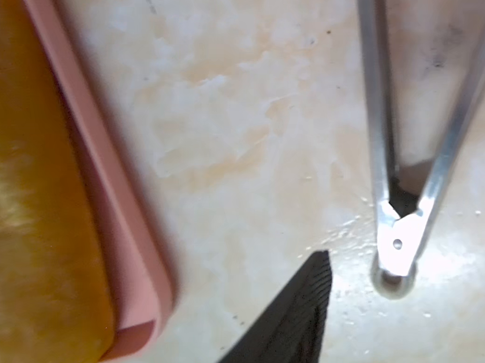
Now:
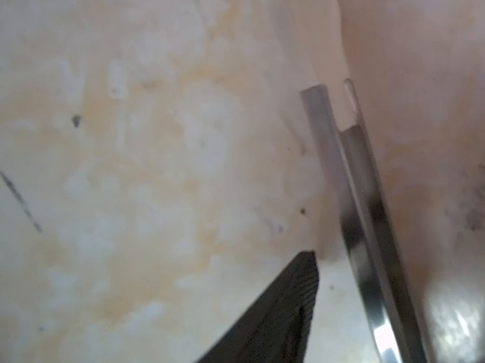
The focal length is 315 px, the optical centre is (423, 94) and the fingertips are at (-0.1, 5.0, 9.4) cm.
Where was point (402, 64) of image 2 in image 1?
out of view
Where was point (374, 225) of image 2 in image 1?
[380, 47]
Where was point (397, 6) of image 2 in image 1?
out of view
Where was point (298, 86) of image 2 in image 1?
out of view
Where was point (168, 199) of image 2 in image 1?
[241, 7]
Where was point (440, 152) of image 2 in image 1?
[425, 10]
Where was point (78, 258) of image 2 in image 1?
[176, 35]
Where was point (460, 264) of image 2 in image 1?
[424, 88]
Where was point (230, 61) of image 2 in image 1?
out of view
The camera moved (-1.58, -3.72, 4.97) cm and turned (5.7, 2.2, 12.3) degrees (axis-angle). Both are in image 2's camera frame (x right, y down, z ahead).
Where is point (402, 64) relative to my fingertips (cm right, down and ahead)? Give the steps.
Match in image 1: out of view, so can't triangulate
Estimated depth: about 9.6 cm
Right of the camera = (x - centre x) * depth / focal length = (402 - 423) * 9.6 / 315 = -0.6 cm
Down from the camera = (y - centre y) * depth / focal length = (64 - 94) * 9.6 / 315 = -0.9 cm
Offset = (right, down, depth) - fingertips = (-0.6, -0.9, 9.6) - (-0.1, 5.0, 9.4) = (-0.5, -5.9, 0.2) cm
Between the fingers? no
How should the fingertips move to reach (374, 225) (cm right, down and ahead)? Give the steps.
Match in image 1: (380, 47)
Lens distortion: small, but non-square pixels can throw off triangulation
Estimated depth: about 9.8 cm
Right of the camera: about -1.5 cm
Down from the camera: about 3.8 cm
Offset = (right, down, depth) - fingertips = (-1.5, 3.8, 9.8) - (-0.1, 5.0, 9.4) = (-1.4, -1.2, 0.4) cm
Between the fingers? maybe
